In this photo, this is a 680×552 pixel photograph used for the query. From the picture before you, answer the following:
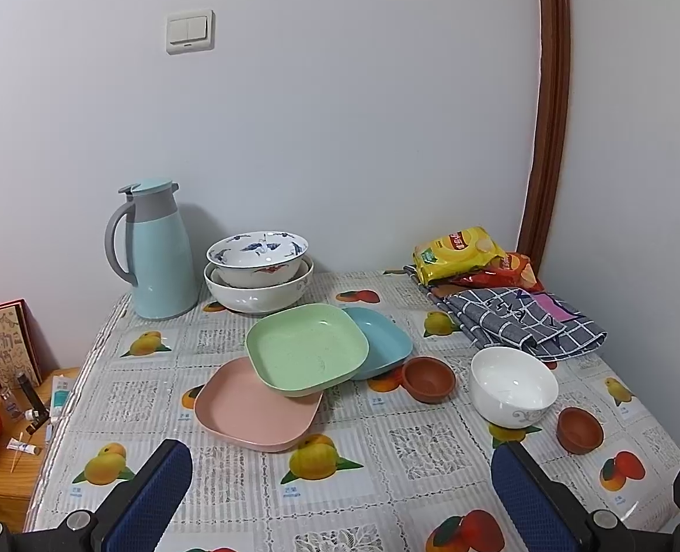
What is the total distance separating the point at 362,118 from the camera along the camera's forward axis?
0.68 m

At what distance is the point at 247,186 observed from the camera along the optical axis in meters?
0.68

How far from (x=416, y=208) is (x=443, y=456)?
0.56 meters

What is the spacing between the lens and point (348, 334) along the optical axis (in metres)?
0.46

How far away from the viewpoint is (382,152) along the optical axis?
717 mm

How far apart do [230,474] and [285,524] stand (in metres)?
0.09

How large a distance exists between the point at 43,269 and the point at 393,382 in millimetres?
774

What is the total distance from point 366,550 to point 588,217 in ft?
2.64

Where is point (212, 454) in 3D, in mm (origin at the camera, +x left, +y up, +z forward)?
(142, -191, 341)

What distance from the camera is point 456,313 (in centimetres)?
59.6

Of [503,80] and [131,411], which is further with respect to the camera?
[503,80]

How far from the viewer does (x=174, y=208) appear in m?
0.57

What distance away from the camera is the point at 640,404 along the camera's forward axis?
0.40 m

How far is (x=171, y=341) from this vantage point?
0.53 meters

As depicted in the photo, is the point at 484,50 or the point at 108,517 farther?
the point at 484,50

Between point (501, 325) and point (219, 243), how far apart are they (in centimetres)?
51.2

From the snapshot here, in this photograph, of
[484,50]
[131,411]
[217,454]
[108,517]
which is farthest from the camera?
[484,50]

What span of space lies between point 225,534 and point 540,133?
990 millimetres

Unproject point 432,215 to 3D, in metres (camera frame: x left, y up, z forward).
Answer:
(-0.210, 0.144, 0.802)

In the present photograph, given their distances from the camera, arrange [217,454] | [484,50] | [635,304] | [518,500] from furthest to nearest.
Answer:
[484,50]
[635,304]
[217,454]
[518,500]

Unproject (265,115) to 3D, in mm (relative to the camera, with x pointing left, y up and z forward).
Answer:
(140, 313, 632)

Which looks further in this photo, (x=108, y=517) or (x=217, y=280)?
(x=217, y=280)

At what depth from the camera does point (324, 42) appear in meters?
0.59
